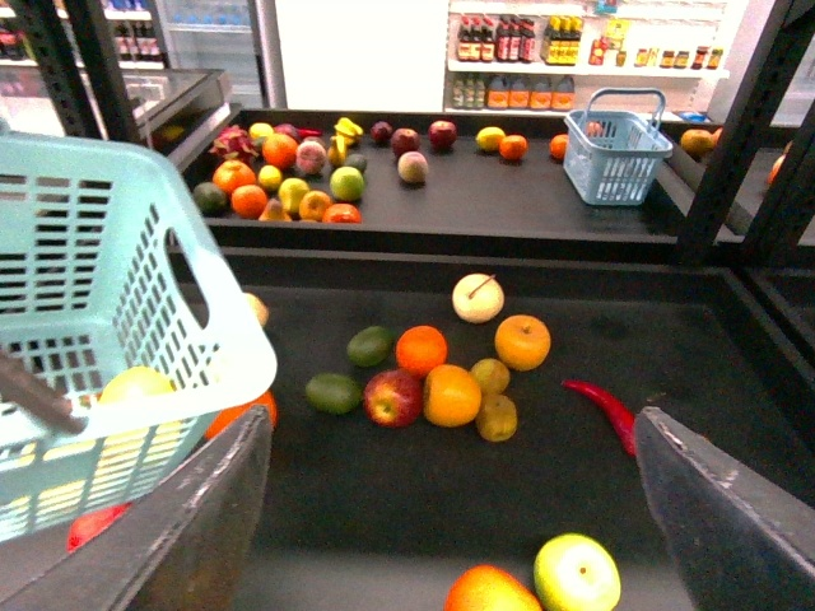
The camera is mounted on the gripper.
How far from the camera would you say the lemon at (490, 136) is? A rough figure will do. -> Approx. 158 cm.
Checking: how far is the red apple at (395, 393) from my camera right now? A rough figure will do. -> Approx. 67 cm.
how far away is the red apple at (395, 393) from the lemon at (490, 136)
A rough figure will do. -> Approx. 116 cm.
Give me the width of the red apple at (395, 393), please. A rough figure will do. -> Approx. 8 cm.
